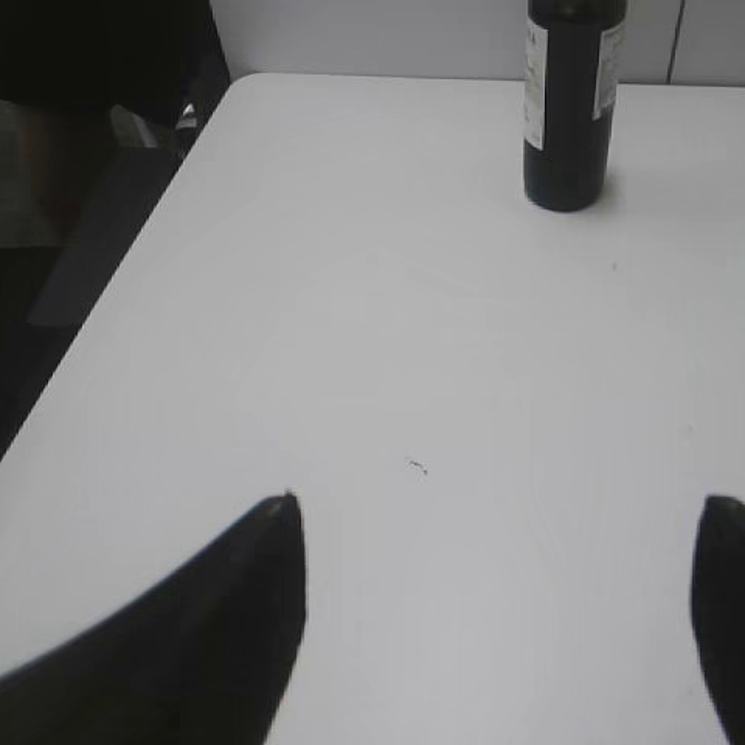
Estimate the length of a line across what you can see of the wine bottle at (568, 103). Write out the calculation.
Real span ≈ 5.4 cm
Endpoints: (527, 101), (613, 107)
Apparent span = √((613 - 527)² + (107 - 101)²) = 86 px
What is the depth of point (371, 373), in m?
0.425
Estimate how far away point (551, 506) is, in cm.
37.1
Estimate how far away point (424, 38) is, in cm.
62.9
